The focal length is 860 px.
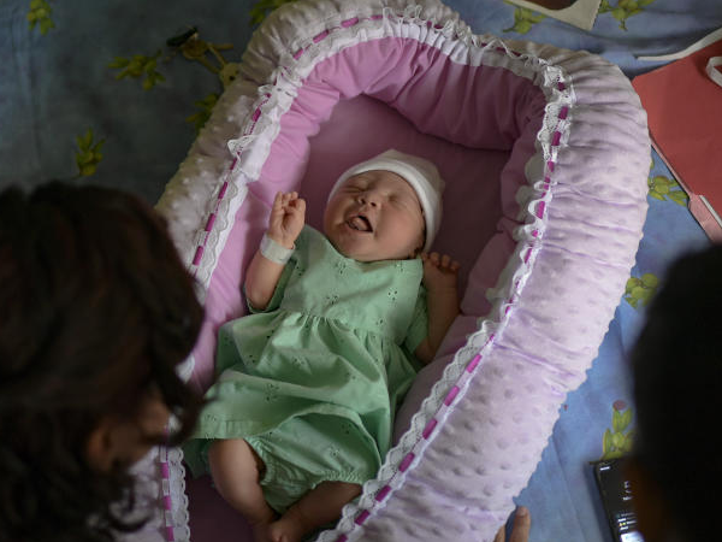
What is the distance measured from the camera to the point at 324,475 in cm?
122

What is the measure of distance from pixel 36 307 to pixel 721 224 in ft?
4.31

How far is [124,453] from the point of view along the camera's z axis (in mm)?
726

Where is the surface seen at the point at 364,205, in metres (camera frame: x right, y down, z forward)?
(0.00, -0.11, 1.41)

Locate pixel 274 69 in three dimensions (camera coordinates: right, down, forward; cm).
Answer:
(-15, -34, 146)

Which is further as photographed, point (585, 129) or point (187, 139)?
point (187, 139)

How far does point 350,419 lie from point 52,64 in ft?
3.20

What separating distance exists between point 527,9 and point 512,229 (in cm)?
60

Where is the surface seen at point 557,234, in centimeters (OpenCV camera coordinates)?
(29, -6, 131)

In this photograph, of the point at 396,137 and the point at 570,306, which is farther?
the point at 396,137

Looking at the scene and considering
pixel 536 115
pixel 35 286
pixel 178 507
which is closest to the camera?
pixel 35 286

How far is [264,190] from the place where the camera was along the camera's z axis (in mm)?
1474

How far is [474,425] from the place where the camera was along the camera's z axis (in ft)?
3.94

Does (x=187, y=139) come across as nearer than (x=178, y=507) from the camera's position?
No

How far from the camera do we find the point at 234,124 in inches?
56.3

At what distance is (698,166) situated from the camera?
163cm

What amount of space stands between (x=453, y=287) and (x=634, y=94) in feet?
1.40

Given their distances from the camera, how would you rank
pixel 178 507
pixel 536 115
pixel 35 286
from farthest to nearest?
pixel 536 115 → pixel 178 507 → pixel 35 286

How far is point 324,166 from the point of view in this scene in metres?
1.60

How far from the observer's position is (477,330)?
50.8 inches

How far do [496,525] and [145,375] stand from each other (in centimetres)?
68

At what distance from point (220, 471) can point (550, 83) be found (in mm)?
801

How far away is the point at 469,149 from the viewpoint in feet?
5.29
